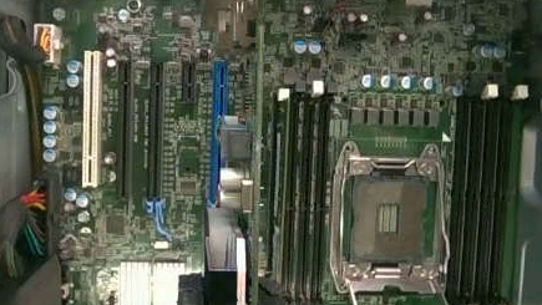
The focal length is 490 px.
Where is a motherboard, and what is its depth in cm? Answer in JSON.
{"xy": [378, 218], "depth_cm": 32.9}
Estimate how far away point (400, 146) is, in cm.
32.8
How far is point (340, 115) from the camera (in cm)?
32.6
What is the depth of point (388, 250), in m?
0.330
